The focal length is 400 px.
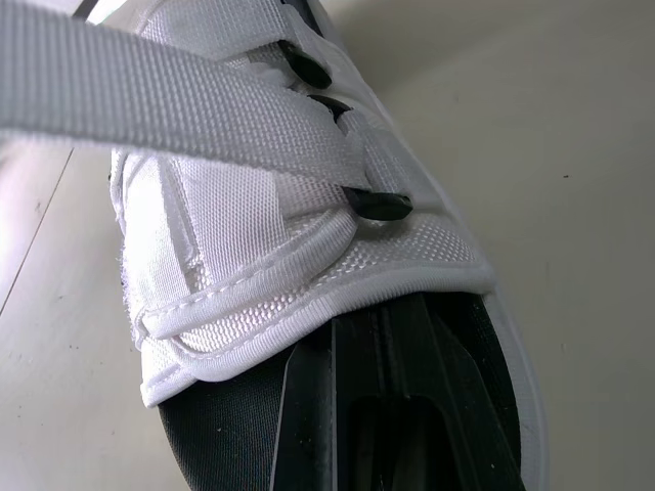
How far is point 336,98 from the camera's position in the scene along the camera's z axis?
99mm

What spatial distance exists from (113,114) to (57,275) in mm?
222

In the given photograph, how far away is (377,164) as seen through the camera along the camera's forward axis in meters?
0.082

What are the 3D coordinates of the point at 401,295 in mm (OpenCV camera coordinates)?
(13, 8, 69)

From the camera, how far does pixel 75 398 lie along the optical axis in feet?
0.586

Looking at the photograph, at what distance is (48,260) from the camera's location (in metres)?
0.254

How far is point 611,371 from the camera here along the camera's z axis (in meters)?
0.089

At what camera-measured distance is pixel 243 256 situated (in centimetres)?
7.4

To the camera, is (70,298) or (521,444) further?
(70,298)

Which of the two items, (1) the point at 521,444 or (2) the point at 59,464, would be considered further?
(2) the point at 59,464

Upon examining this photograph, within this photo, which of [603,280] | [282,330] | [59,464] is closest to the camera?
[282,330]

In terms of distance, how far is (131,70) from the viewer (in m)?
0.066

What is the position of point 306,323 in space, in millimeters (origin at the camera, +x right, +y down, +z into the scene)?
(-4, 13, 68)

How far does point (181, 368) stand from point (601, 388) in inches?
3.69

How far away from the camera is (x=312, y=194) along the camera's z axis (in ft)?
0.237

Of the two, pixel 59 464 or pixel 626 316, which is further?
pixel 59 464

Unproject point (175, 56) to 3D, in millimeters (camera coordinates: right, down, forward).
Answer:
(-27, -33, 69)

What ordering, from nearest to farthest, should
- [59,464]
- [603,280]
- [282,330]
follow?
1. [282,330]
2. [603,280]
3. [59,464]

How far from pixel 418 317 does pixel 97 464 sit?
6.18 inches

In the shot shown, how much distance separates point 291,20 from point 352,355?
8.3 centimetres

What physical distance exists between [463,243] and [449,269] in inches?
0.51

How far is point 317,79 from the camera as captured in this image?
0.098 m
